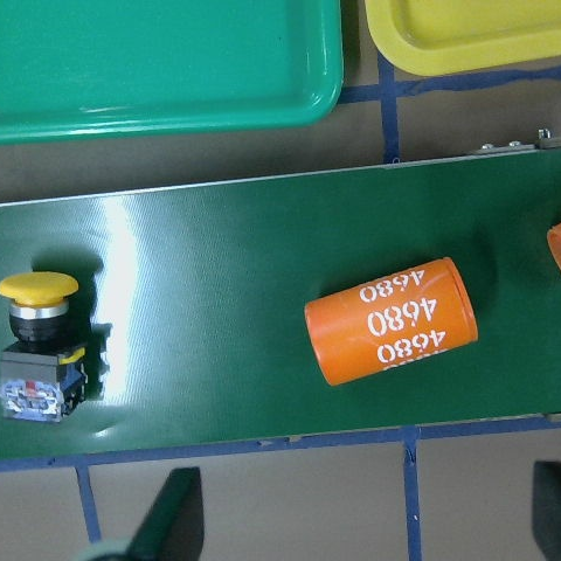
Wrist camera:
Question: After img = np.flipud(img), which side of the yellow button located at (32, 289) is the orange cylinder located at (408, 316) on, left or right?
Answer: Right

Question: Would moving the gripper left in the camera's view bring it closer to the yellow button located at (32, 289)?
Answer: Yes

